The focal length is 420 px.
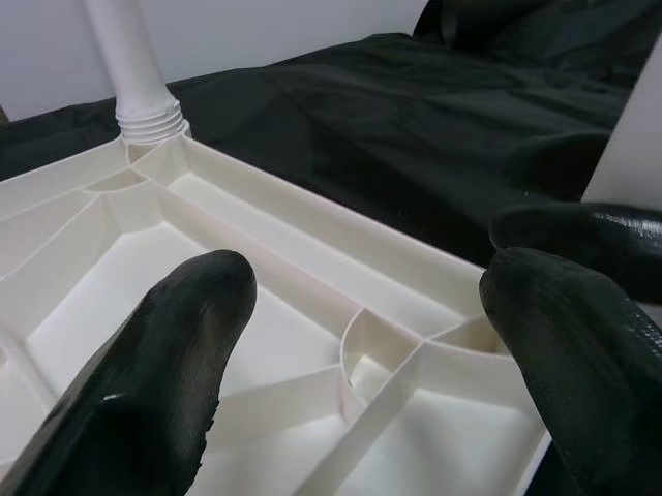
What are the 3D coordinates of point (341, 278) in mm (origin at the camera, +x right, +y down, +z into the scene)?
(3, 16, 212)

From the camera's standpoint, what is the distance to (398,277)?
0.681ft

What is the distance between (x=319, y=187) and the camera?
0.929ft

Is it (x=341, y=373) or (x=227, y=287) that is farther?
(x=341, y=373)

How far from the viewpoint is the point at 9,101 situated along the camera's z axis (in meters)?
0.406

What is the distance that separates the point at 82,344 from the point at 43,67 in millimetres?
359

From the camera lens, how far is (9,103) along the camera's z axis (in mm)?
407

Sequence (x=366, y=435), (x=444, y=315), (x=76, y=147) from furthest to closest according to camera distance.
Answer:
(x=76, y=147), (x=444, y=315), (x=366, y=435)

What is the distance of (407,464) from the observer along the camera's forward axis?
0.442ft

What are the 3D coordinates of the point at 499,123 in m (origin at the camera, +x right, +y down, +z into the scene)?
(0.143, -0.108, 0.370)

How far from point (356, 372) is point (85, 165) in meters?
0.221

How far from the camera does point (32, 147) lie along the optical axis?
1.124 ft

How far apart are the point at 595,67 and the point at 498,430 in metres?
0.512

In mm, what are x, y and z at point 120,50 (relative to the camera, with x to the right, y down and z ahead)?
(-138, -125, 268)

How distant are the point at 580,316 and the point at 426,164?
25.4 cm

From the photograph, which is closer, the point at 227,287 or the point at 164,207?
the point at 227,287

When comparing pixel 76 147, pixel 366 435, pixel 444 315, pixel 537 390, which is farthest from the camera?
pixel 76 147

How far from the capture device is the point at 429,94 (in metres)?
0.428

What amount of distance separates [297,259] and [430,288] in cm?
7.1

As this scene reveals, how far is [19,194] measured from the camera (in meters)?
0.242

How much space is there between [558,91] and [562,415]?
1.452 ft

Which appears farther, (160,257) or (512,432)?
(160,257)

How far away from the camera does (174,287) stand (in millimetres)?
75
